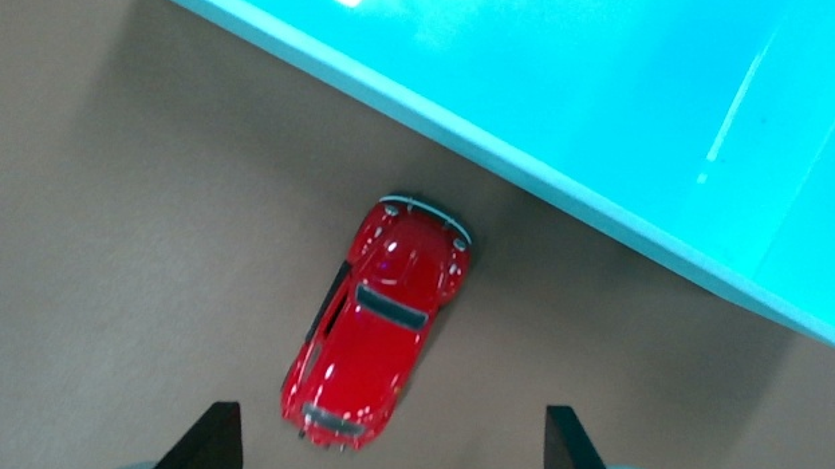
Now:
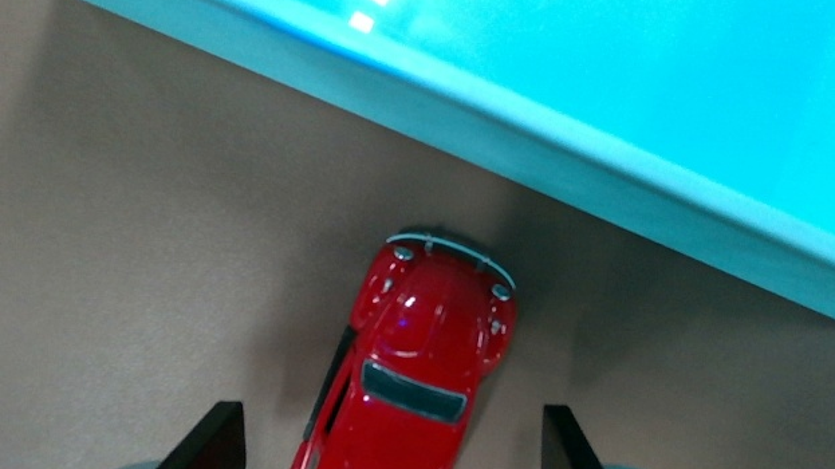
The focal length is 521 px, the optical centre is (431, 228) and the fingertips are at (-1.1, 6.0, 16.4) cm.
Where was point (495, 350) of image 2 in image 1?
[451, 286]
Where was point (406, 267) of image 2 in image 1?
[392, 220]
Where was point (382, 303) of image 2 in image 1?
[373, 245]
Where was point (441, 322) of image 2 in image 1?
[414, 263]
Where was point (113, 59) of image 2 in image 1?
[179, 41]
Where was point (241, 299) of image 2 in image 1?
[265, 234]
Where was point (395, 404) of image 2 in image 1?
[378, 314]
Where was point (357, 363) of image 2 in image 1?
[352, 286]
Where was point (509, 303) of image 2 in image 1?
[465, 253]
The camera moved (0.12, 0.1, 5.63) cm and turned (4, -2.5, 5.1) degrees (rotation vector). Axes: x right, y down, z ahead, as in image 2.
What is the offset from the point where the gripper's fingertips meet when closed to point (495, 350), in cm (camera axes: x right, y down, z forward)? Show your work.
Same point in image 1: (451, 286)
Lens distortion: small
Corrected for the turn = (451, 286) rotated by (-4, 2.5, -5.1) degrees = (481, 320)
Disparity in y = 320 - 350 = -30 px
Pixels from centre = 320 - 228 = 92 px
Depth = (focal length * move down - pixels from centre * move ahead) / disparity = (521 * 0.1 - 92 * 5.63) / (-30) = (52.1 - 517.96) / (-30) = -465.86 / (-30) = 15.5 cm
Right of the camera = (x - centre x) * depth / focal length = (495 - 431) * 15.5 / 521 = 1.9 cm
Down from the camera = (y - centre y) * depth / focal length = (350 - 228) * 15.5 / 521 = 3.6 cm
Offset = (right, down, depth) - fingertips = (1.9, 3.6, 15.5) - (-1.1, 6.0, 16.4) = (3.0, -2.4, -0.9) cm
Between the fingers? no
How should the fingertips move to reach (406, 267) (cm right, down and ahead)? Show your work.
Same point in image 1: (392, 220)
Lens distortion: small
Corrected for the turn = (392, 220) rotated by (-4, 2.5, -5.1) degrees = (416, 259)
Disparity in x = 416 - 406 = 10 px
Pixels from centre = 416 - 431 = -15 px
Depth = (focal length * move right - pixels from centre * move ahead) / disparity = (521 * 0.12 - (-15) * 5.63) / 10 = (62.52 - (-84.45)) / 10 = 146.97 / 10 = 14.7 cm
Right of the camera = (x - centre x) * depth / focal length = (406 - 431) * 14.7 / 521 = -0.7 cm
Down from the camera = (y - centre y) * depth / focal length = (267 - 228) * 14.7 / 521 = 1.1 cm
Offset = (right, down, depth) - fingertips = (-0.7, 1.1, 14.7) - (-1.1, 6.0, 16.4) = (0.4, -4.9, -1.7) cm
Between the fingers? no
